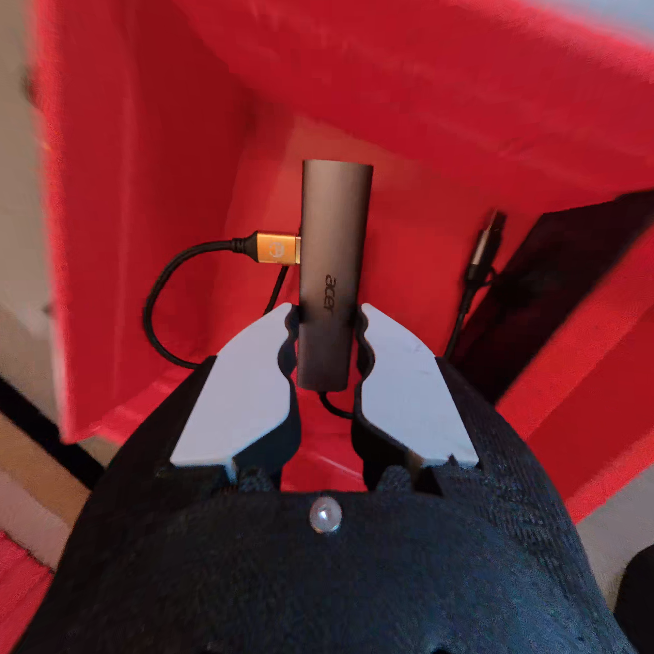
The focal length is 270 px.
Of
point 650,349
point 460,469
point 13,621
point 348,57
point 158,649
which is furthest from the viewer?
point 13,621

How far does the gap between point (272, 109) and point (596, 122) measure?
0.501ft

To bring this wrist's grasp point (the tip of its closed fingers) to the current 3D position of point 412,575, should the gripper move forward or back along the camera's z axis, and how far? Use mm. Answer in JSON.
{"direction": "back", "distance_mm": 101}

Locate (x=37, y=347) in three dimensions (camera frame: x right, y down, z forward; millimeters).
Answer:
(-290, 21, 275)

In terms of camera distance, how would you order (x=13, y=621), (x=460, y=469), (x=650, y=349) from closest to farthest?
(x=460, y=469) < (x=650, y=349) < (x=13, y=621)

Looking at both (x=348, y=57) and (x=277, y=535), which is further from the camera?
(x=348, y=57)

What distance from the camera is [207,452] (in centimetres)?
6.4

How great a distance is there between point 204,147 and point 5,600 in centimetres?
49.4

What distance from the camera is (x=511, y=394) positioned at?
0.647ft

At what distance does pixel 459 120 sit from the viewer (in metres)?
0.10

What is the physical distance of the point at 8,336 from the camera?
0.28 meters

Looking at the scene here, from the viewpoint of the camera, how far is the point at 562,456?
0.18 meters

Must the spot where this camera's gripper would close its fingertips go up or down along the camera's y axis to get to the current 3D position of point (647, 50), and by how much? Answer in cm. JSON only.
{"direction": "up", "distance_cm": 4.8}

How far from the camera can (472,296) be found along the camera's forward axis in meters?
0.17

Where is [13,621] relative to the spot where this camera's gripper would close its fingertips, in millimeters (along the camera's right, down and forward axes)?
(-327, 317, 143)

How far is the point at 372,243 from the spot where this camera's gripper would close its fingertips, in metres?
0.06

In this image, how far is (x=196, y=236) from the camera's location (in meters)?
0.17

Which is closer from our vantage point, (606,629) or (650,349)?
(606,629)

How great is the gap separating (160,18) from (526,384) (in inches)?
10.55

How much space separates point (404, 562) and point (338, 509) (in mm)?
13

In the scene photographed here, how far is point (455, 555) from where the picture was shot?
45 millimetres

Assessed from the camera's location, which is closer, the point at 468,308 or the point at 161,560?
the point at 161,560

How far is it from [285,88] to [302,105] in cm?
1.4

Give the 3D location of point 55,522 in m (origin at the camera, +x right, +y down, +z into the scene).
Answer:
(-0.279, 0.201, 0.282)

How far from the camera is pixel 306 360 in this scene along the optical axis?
14.1cm

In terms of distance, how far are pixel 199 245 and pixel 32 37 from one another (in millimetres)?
193

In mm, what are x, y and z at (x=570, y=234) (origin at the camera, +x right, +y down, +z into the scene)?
(107, -41, 121)
